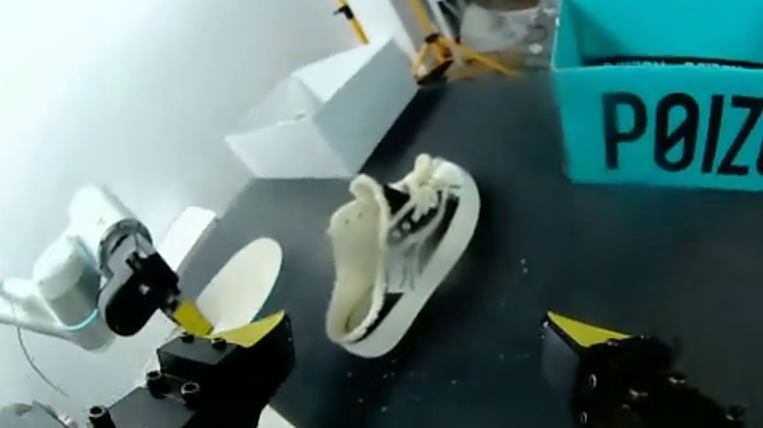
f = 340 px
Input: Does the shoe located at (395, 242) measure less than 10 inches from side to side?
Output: Yes
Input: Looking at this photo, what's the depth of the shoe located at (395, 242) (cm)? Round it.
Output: 33 centimetres
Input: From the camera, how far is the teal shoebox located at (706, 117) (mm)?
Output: 235 millimetres
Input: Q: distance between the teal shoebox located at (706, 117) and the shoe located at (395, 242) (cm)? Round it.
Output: 34 centimetres
